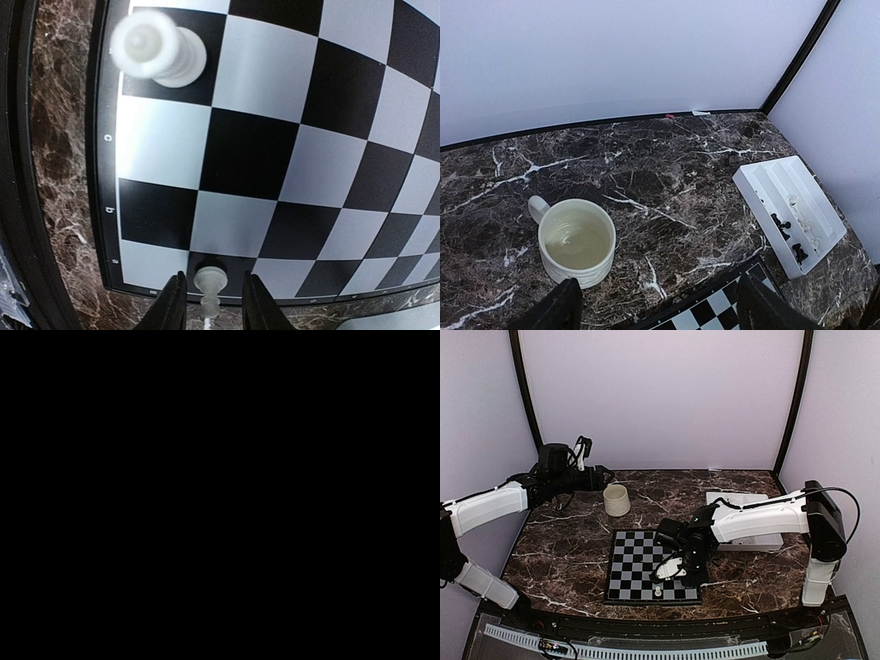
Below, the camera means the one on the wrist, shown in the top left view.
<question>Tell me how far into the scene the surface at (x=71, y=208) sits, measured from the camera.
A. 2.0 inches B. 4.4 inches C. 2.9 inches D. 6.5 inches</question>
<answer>B</answer>
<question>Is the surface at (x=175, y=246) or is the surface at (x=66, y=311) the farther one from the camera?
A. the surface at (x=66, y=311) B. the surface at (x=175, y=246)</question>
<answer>A</answer>
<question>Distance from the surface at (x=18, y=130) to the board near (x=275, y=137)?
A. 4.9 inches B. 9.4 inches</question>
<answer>A</answer>
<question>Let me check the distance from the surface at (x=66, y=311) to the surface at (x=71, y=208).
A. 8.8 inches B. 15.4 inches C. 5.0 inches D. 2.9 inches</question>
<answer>C</answer>
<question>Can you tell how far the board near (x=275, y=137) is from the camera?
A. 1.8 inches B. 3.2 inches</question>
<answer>B</answer>
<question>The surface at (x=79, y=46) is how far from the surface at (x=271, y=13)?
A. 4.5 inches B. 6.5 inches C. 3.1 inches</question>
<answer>C</answer>
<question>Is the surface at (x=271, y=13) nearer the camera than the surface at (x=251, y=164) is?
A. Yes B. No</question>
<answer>A</answer>
